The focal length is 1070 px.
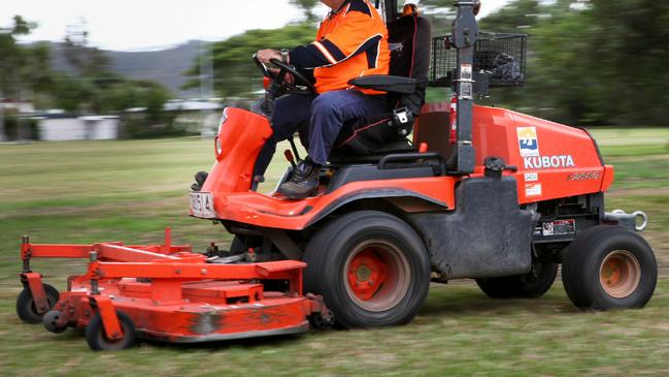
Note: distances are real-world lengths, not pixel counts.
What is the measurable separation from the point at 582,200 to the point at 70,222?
267 inches

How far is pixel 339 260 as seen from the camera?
20.8 ft

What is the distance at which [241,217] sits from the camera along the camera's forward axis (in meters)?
6.48

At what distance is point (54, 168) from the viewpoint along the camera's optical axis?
22.9 metres

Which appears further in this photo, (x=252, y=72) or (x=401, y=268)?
(x=252, y=72)

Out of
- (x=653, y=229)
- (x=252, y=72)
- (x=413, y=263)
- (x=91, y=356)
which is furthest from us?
(x=252, y=72)

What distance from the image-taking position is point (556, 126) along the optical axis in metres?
7.38

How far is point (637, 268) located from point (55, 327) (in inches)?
152

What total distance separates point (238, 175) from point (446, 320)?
163cm

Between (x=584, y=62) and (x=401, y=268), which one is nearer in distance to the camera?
(x=401, y=268)

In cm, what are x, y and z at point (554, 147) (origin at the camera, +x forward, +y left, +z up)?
(731, -150, 28)

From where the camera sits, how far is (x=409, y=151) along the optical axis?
23.1 ft

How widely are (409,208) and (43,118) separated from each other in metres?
35.3

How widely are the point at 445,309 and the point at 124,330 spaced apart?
2.62 metres

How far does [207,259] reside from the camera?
653cm

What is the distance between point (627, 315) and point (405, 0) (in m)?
2.61

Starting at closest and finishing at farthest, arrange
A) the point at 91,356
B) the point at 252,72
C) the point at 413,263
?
the point at 91,356
the point at 413,263
the point at 252,72

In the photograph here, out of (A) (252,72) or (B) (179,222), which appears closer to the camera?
(B) (179,222)

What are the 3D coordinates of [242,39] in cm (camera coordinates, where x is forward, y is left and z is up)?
(3875, 332, 538)

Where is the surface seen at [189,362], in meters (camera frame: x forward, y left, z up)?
(5.52, 0.75, -0.89)

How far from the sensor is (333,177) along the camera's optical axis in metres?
6.78

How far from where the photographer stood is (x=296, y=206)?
21.7ft

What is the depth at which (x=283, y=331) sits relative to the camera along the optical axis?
5988 mm
